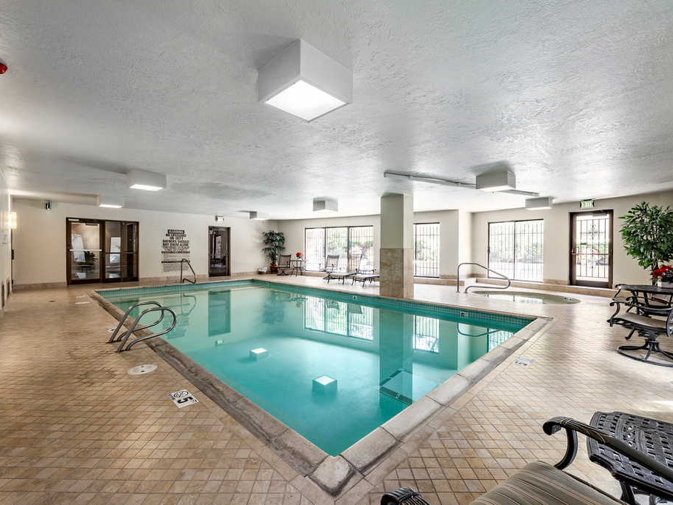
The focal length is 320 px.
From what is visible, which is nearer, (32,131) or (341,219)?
(32,131)

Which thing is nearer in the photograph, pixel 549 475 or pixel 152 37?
pixel 549 475

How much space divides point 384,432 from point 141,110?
327 cm

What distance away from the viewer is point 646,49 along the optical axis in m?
1.95

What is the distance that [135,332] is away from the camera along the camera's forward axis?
4.22m

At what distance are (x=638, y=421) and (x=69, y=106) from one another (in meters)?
4.32

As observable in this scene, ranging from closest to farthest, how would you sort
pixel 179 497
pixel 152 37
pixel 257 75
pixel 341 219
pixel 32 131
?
pixel 179 497 → pixel 152 37 → pixel 257 75 → pixel 32 131 → pixel 341 219

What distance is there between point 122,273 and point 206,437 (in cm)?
1018

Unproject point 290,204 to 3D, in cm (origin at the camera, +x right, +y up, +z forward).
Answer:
(-132, 136, 898)

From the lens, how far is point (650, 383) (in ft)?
9.20

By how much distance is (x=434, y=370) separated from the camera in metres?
3.75

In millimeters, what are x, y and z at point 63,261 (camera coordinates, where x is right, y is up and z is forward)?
(-7770, -263, 8831)

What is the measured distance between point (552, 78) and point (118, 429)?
375cm

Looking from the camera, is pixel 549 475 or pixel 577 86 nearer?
pixel 549 475

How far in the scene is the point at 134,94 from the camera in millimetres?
2502

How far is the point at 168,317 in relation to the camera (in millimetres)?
6031

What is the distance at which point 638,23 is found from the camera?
1723 mm

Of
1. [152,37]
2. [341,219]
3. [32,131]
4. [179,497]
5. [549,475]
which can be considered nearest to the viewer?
[549,475]

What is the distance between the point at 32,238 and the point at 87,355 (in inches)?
296

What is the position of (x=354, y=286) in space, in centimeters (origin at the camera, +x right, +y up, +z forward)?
(53, -103, 965)

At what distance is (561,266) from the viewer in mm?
8954

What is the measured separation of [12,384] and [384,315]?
5384mm

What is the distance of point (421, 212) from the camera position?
35.4 feet
